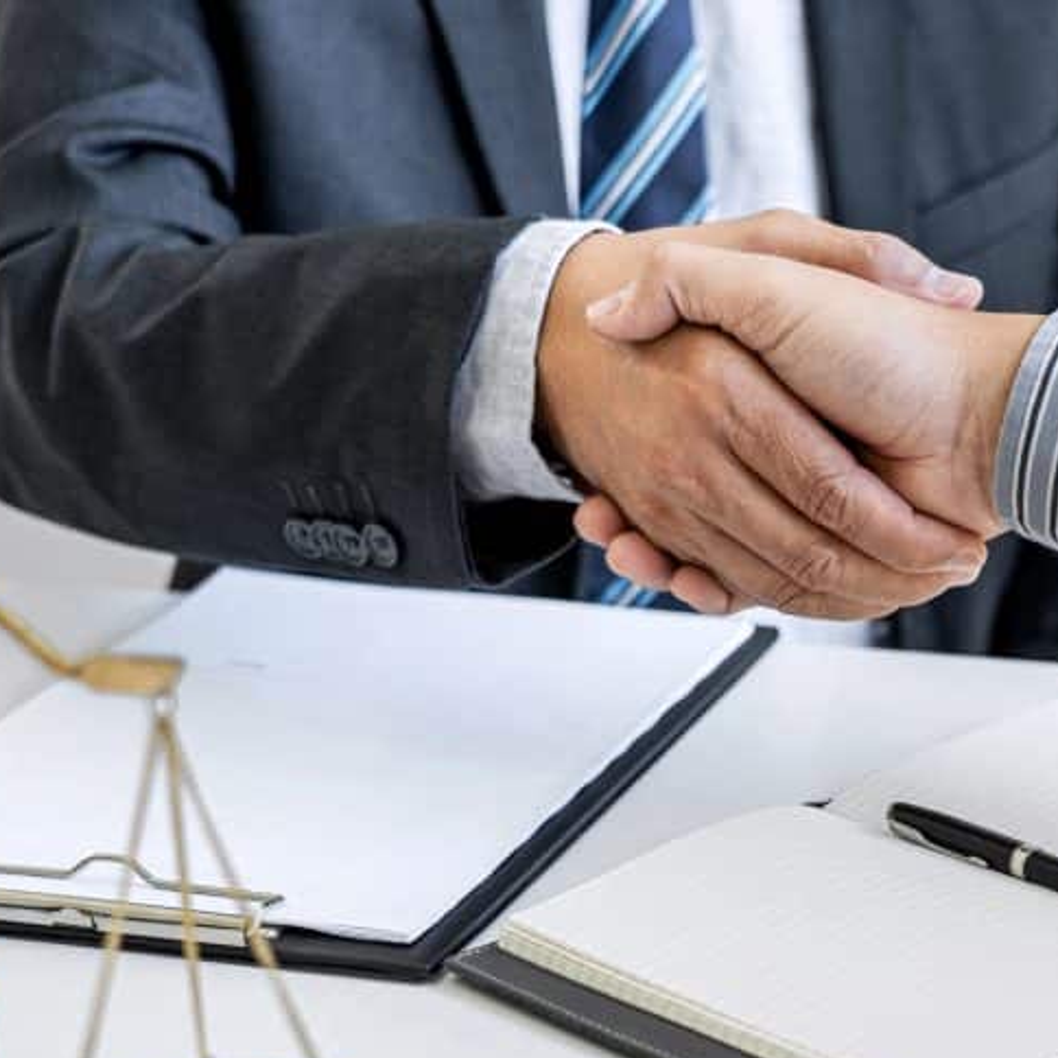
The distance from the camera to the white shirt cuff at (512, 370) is 119.1 centimeters.
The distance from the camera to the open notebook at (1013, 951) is 98.8 centimeters.
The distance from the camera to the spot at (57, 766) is 111.7 centimeters.
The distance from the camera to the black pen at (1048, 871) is 103.3 centimeters.
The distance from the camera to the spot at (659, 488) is 122.1 centimeters.
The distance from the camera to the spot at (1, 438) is 128.9 centimeters.
